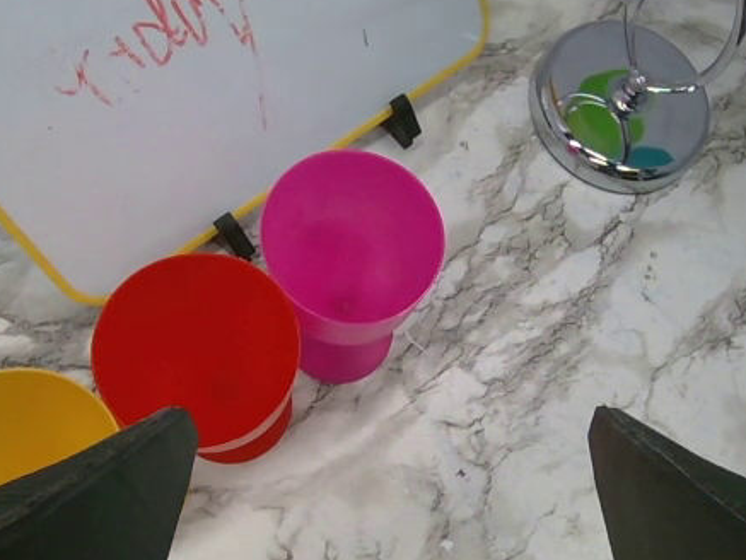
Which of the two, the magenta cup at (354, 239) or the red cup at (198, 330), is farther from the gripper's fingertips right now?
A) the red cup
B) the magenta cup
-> B)
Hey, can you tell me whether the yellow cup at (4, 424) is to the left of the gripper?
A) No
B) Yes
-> B)
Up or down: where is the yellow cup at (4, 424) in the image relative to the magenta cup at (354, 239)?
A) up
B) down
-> B)
